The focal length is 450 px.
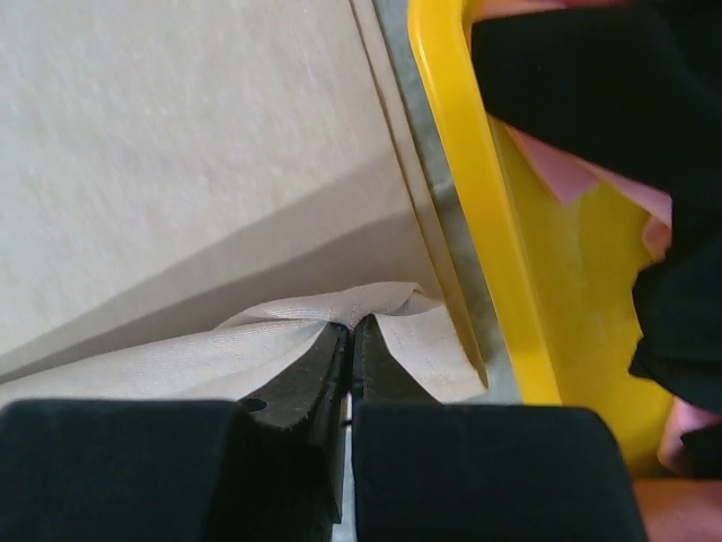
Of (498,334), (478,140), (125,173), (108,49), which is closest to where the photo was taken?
(478,140)

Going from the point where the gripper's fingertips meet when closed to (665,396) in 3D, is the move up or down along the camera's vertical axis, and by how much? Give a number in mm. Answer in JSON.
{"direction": "down", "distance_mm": 44}

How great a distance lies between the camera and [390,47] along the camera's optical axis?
6.06 inches

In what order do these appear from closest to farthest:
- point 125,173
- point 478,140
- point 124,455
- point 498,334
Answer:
point 124,455
point 478,140
point 125,173
point 498,334

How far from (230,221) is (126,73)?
0.216ft

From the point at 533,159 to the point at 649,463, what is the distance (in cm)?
18.0

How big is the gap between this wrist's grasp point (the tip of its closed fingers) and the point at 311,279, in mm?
54

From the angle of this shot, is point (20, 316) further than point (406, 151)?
Yes

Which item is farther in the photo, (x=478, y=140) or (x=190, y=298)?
(x=190, y=298)

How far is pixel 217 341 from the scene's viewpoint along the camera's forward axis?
199 mm

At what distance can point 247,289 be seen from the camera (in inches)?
7.96

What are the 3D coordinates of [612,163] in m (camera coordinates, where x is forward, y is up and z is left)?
(0.138, 0.033, -0.076)

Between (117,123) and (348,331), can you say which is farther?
(117,123)

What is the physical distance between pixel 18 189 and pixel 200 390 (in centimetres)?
11.8

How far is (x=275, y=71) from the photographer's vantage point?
0.523 feet

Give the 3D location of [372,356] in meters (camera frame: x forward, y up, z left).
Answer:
(0.102, -0.020, -0.001)

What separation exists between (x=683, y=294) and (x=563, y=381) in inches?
3.12

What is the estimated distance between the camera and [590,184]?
161mm

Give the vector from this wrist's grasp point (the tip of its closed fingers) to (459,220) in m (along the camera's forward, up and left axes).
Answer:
(0.032, 0.038, -0.042)

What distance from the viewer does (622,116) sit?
0.131 meters

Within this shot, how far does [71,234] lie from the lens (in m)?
0.194

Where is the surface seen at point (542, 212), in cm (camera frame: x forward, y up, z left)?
(17.5, 2.2, -6.8)

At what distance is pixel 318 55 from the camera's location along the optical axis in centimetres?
15.6

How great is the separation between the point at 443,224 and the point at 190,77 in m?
0.112

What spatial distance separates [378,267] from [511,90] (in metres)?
0.089

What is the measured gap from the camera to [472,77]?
102 mm

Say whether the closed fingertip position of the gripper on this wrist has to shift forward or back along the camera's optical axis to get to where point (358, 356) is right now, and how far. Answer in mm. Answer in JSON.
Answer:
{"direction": "back", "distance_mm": 46}
